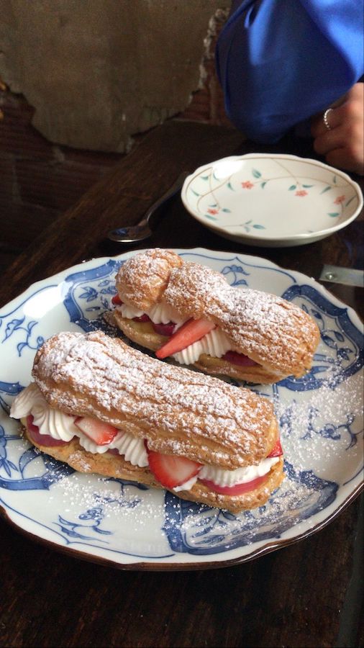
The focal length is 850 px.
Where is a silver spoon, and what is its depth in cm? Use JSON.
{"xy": [144, 223], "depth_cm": 64.6}
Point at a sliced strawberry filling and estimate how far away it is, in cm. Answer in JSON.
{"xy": [185, 337], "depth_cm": 52.0}
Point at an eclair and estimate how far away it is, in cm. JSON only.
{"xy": [150, 422], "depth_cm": 43.9}
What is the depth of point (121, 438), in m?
0.454
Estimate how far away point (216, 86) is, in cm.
79.9
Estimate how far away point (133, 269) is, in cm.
54.3
